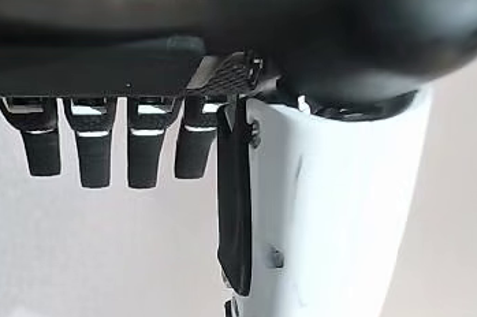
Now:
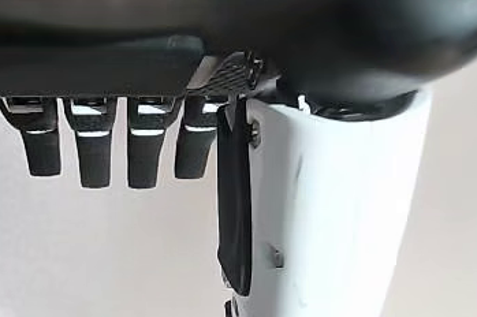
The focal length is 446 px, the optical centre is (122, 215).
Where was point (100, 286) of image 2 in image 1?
[151, 305]
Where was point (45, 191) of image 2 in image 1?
[104, 214]
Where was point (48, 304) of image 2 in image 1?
out of view
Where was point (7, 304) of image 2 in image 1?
out of view
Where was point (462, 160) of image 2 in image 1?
out of view
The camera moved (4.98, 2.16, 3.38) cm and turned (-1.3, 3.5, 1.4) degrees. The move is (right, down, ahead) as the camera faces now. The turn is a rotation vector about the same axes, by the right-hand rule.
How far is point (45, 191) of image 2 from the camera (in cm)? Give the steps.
Match in image 1: (104, 214)
Lens distortion: small
Corrected for the turn = (104, 214) rotated by (1.3, -3.5, -1.4) degrees = (76, 205)
Shift in x = 76 − 45 = 31 px
Pixels from centre = 76 − 122 = -46 px
Depth = (focal length × move right − pixels from centre × move ahead) / shift = (446 × 4.98 − (-46) × 3.38) / 31 = (2221.08 − (-155.48)) / 31 = 2376.56 / 31 = 76.7 cm
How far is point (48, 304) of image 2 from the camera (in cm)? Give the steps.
Match in image 1: out of view, so can't triangulate
Estimated depth ≈ 78.9 cm
